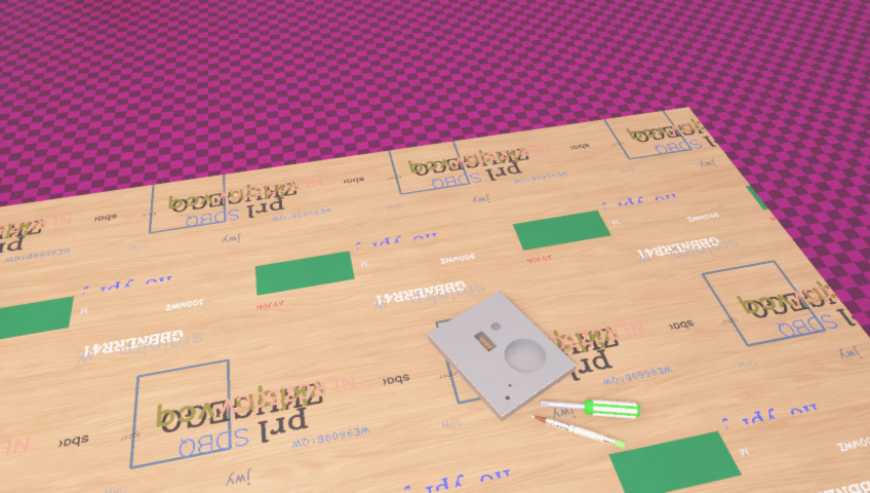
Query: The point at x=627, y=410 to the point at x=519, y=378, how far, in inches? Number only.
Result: 5.1
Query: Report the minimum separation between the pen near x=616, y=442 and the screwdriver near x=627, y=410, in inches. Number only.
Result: 0.5
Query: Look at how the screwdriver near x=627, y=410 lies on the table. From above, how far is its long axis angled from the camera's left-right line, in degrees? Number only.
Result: 5
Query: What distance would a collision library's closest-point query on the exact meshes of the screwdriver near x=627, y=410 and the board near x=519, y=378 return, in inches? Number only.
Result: 0.4
